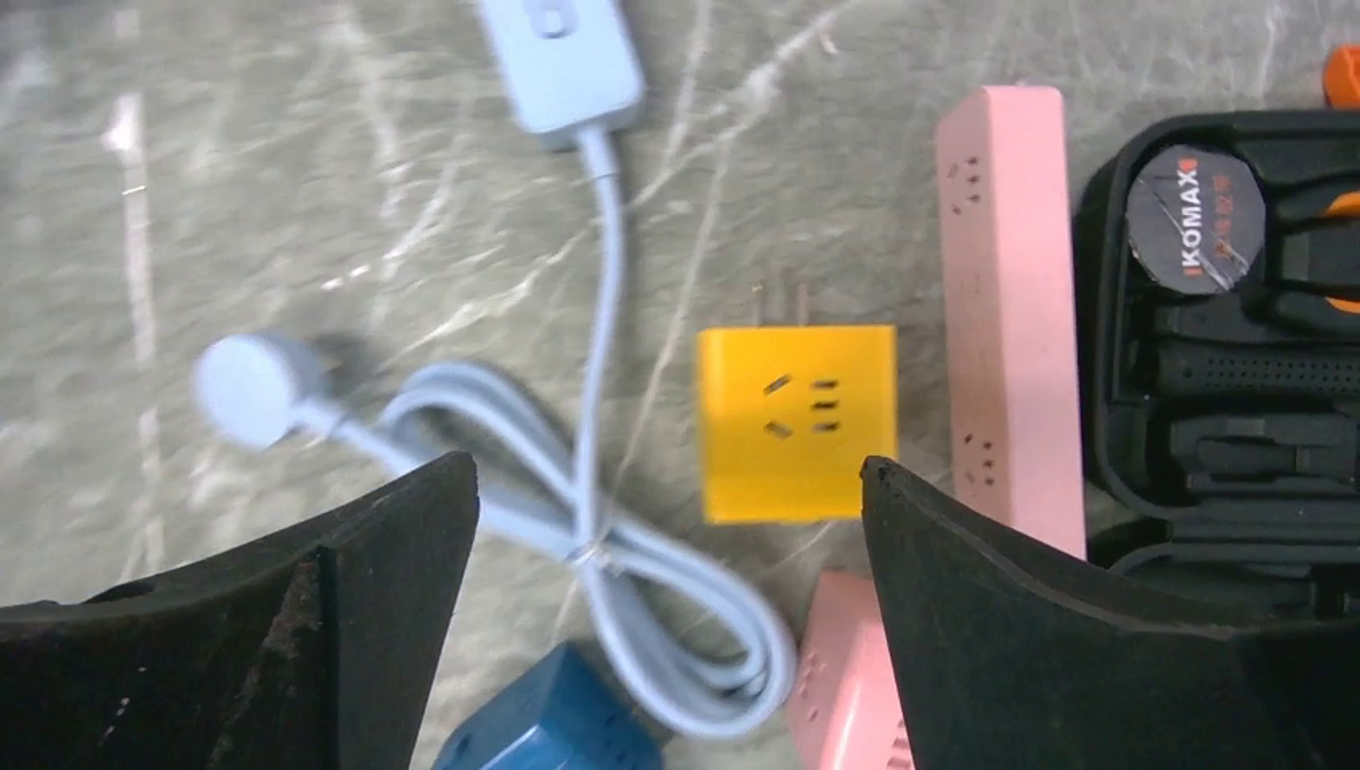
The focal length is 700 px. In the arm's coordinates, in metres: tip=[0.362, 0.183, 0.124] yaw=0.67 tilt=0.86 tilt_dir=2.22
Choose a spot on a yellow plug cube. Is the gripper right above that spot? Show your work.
Yellow plug cube: pixel (796, 380)
Going straight down, the gripper lands at: (671, 428)
Error right in the picture: about 0.038 m
Error up in the picture: about 0.019 m
Picture right, in the arm's axes = (cos(yaw), sin(yaw)) = (cos(0.67), sin(0.67)) = (0.784, 0.621)
Picture up, in the arm's axes = (-sin(yaw), cos(yaw)) = (-0.621, 0.784)
Move = error right * picture right + error up * picture up = 0.038 * (0.784, 0.621) + 0.019 * (-0.621, 0.784) = (0.018, 0.038) m
Goal = tip + move = (0.362, 0.183) + (0.018, 0.038) = (0.380, 0.221) m
Distance to move = sqrt(0.018^2 + 0.038^2) = 0.042 m
Lined up (within 0.02 m)? 0.042 >= 0.02, so no
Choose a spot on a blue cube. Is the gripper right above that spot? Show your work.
Blue cube: pixel (554, 722)
Going straight down, the gripper lands at: (671, 428)
Error right in the picture: about -0.036 m
Error up in the picture: about -0.087 m
Picture right, in the arm's axes = (cos(yaw), sin(yaw)) = (cos(0.67), sin(0.67)) = (0.784, 0.621)
Picture up, in the arm's axes = (-sin(yaw), cos(yaw)) = (-0.621, 0.784)
Move = error right * picture right + error up * picture up = -0.036 * (0.784, 0.621) + (-0.087) * (-0.621, 0.784) = (0.026, -0.091) m
Goal = tip + move = (0.362, 0.183) + (0.026, -0.091) = (0.388, 0.092) m
Distance to move = sqrt(0.026^2 + (-0.091)^2) = 0.095 m
Lined up (within 0.02 m)? 0.095 >= 0.02, so no
